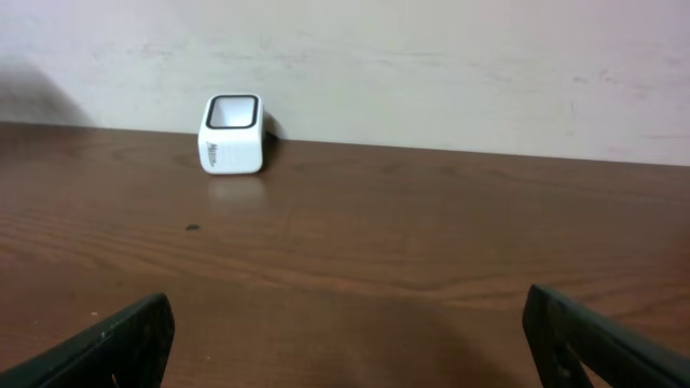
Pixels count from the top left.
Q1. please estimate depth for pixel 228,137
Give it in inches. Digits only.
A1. 18.7

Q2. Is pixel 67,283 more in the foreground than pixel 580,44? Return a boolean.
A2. true

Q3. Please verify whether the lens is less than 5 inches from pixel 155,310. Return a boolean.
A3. true

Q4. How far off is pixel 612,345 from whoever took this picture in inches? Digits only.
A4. 2.6

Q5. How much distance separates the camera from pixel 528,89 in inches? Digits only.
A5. 21.0

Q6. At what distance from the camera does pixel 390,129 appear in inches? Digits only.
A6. 23.3

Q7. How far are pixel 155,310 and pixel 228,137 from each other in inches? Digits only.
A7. 16.4

